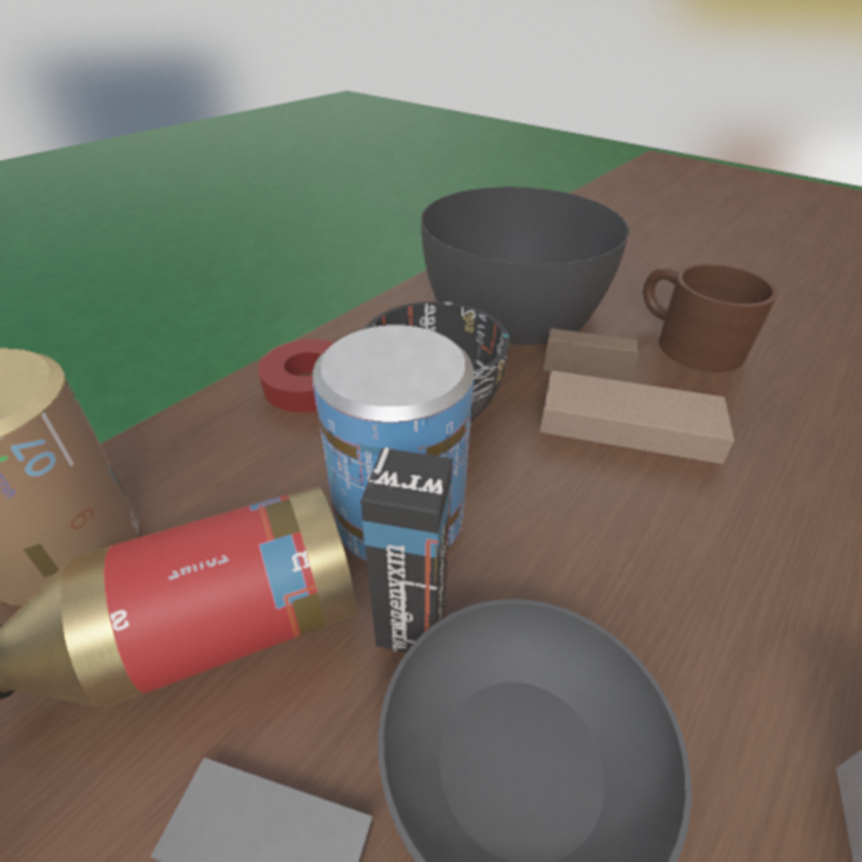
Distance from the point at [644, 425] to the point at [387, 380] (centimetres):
20 cm
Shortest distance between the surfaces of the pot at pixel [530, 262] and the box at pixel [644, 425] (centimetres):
6 cm
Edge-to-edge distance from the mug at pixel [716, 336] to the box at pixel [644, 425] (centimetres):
6 cm
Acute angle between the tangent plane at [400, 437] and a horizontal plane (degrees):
90 deg
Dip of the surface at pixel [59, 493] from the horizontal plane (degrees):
90 deg
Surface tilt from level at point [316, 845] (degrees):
0 deg
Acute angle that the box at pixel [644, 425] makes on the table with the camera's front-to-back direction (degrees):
76 deg
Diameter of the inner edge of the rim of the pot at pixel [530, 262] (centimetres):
17 cm
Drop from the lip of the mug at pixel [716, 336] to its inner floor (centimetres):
6 cm
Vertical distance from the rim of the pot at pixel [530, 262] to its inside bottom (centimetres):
8 cm
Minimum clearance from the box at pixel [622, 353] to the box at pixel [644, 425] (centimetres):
3 cm
